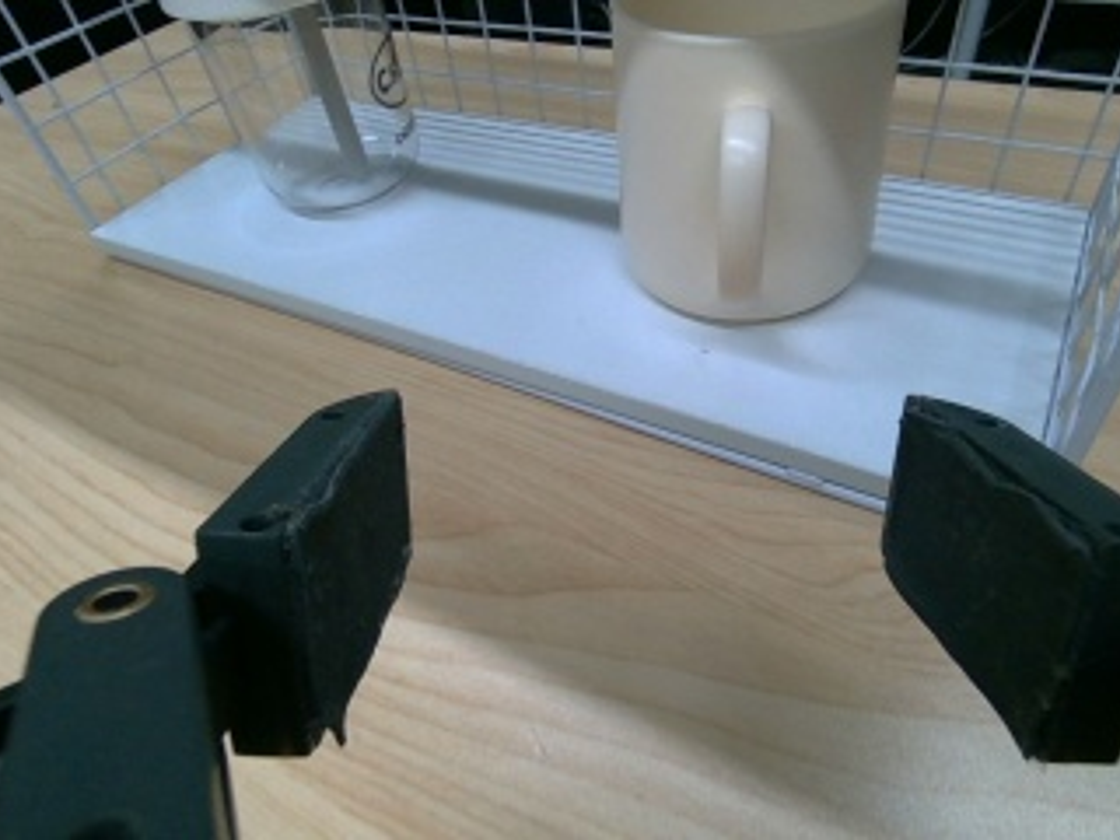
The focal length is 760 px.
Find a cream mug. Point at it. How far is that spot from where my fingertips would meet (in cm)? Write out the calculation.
Where the fingertips would meet: at (646, 464), depth ≈ 11.2 cm
Cream mug: at (757, 148), depth ≈ 18.5 cm
Ahead = object depth − fingertip depth = 18.5 − 11.2 = 7.3 cm
Right of the fingertips ≈ 3.3 cm
Down from the fingertips ≈ -7.2 cm
Straight-line distance = √(ahead² + right² + down²) = √(7.3² + 3.3² + (-7.2)²) = 10.8 cm
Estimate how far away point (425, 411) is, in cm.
26.3
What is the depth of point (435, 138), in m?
0.370
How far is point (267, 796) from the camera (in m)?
0.178
